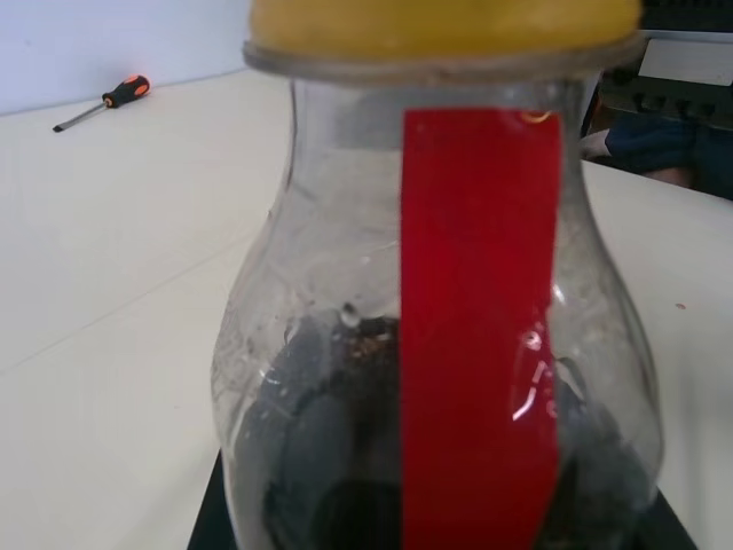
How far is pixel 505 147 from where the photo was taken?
107 millimetres

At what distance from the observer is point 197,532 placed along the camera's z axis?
0.057 m

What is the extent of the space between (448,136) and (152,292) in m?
0.264

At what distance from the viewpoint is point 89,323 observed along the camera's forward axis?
275mm

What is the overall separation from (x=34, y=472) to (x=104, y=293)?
128 mm

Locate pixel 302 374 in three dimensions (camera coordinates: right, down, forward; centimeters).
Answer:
(-1.3, 1.9, 8.8)

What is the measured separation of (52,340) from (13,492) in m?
0.094

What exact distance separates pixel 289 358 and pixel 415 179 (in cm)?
5.0

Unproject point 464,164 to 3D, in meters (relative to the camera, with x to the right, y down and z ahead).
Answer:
(0.023, -0.026, 0.105)

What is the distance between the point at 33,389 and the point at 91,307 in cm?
6.6

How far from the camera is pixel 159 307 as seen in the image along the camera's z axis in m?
0.292

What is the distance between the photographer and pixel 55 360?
24.9cm

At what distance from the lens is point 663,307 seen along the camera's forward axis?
1.106 ft

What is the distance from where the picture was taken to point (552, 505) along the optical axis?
67mm

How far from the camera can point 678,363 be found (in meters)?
0.293

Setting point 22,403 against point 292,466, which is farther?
point 22,403

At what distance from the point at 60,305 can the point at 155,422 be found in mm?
122

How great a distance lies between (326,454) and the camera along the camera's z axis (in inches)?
2.75

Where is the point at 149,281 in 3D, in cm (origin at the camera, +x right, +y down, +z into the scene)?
(-15.4, 0.3, 31.3)

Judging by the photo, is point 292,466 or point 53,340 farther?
point 53,340
